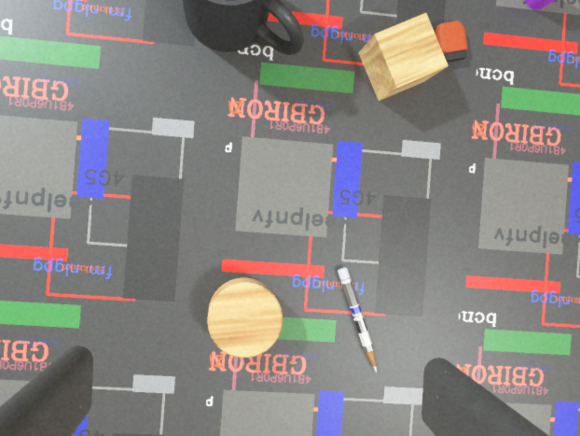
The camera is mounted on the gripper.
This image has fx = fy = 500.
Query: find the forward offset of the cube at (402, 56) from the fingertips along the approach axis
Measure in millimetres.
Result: 212 millimetres
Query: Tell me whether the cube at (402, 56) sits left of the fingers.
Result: Nope
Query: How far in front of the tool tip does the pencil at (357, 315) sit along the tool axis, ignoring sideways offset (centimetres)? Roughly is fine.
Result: 24 centimetres
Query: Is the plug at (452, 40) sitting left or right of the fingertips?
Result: Right
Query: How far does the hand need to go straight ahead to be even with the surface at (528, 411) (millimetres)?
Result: 255 millimetres
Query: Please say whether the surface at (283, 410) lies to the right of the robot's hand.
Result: Yep
